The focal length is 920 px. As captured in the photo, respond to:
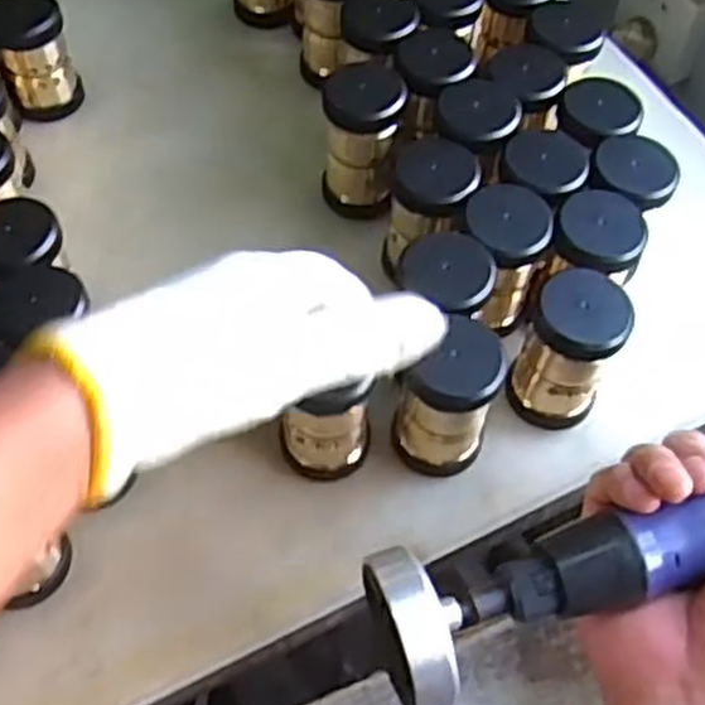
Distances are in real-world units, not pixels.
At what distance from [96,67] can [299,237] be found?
7.92 inches

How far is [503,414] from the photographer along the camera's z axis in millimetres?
494

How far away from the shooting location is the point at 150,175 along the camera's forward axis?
1.877 ft

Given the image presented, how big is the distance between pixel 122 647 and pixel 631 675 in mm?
223

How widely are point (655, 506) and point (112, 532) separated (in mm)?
250

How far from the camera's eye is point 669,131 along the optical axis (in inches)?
24.23

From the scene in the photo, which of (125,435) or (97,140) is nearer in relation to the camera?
(125,435)

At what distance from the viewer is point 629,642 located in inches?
15.06

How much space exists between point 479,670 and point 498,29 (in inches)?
14.84

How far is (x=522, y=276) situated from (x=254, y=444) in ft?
0.54

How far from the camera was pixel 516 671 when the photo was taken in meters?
0.42

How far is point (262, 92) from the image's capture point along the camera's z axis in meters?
0.61

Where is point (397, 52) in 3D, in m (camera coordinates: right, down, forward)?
(0.026, -0.171, 0.514)

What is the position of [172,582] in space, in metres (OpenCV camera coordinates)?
(-0.086, 0.109, 0.446)

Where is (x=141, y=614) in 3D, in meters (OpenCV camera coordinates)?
(-0.099, 0.123, 0.439)

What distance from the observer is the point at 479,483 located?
469 mm

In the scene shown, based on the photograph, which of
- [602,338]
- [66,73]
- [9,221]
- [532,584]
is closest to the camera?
[532,584]

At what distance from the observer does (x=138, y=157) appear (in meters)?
0.58

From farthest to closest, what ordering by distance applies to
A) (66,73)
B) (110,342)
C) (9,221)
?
(66,73) → (9,221) → (110,342)

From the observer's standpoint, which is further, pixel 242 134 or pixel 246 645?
pixel 242 134

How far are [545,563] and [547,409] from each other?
0.13m

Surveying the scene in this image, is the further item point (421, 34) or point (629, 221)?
point (421, 34)

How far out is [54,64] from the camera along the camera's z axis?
564mm
